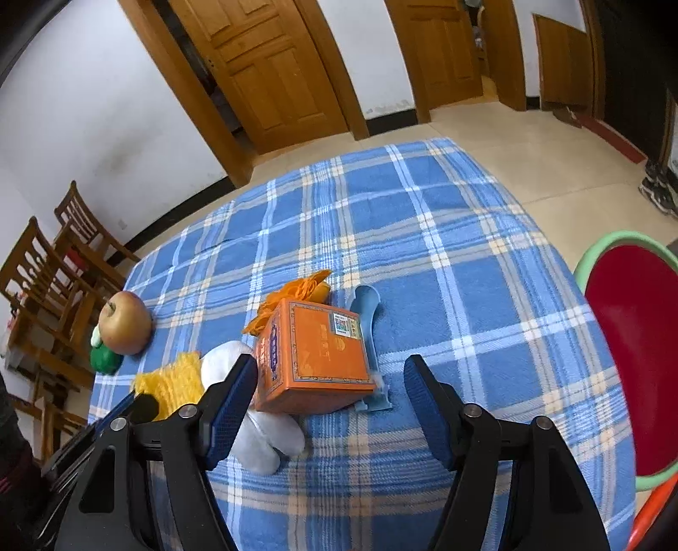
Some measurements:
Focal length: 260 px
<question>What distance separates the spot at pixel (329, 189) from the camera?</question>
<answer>26.0 centimetres.</answer>
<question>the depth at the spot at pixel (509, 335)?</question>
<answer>12.9 centimetres.</answer>
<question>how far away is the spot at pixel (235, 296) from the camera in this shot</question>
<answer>22.3 centimetres.</answer>
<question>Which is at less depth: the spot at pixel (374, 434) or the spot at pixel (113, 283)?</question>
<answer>The spot at pixel (374, 434).</answer>
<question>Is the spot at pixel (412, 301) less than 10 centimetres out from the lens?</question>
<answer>No.</answer>
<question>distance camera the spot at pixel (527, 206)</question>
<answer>81.9 centimetres.</answer>
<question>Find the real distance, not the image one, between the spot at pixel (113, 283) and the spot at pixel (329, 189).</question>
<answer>169.5 centimetres.</answer>
